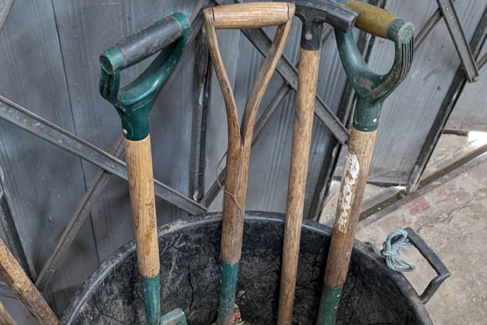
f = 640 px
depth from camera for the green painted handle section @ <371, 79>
1.073 m.
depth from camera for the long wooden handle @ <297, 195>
1.228 m.
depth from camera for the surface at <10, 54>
1.179 m.
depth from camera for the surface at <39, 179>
1.410 m.
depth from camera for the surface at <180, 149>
1.556 m.
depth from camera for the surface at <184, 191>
1.674 m.
